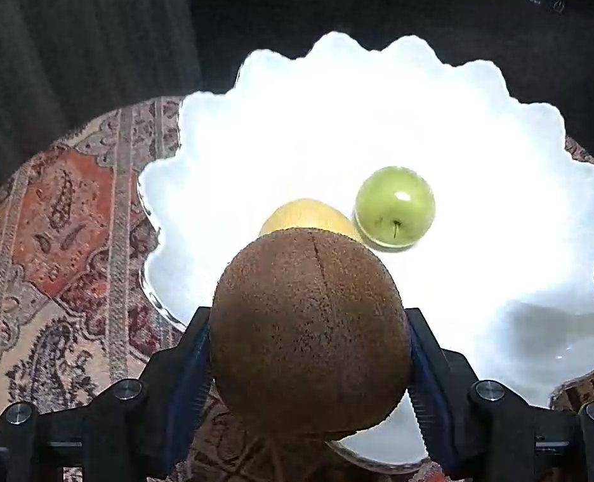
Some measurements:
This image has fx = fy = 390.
Operator: In this picture, how far from the camera is the apple at (395, 206), in m? Round it. Return JSON.
Robot: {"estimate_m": 0.22}
Operator: How far apart, point to point, are the patterned cloth at (59, 228) and the white scalloped plate at (502, 165), in m? Round it. Return JSON.
Robot: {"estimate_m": 0.34}
Operator: Less than 0.045 meters from the camera: is that where the brown kiwi at (309, 333) is? Return JSON.
Robot: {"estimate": false}
Operator: Work out how far the white scalloped plate at (502, 165) is from the camera's viewpoint. I need it in m. Round it. Return JSON.
Robot: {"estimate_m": 0.26}
Operator: i need the depth for the patterned cloth at (59, 228)
I need it in m. Round it. Return JSON.
Robot: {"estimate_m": 0.26}
Operator: Is the camera more than 0.31 meters away from the lemon at (305, 215)? Return JSON.
Robot: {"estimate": false}
Operator: Can you measure the spot at pixel (280, 128) to the lemon at (305, 215), in m? Round it. Return JSON.
Robot: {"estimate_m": 0.10}
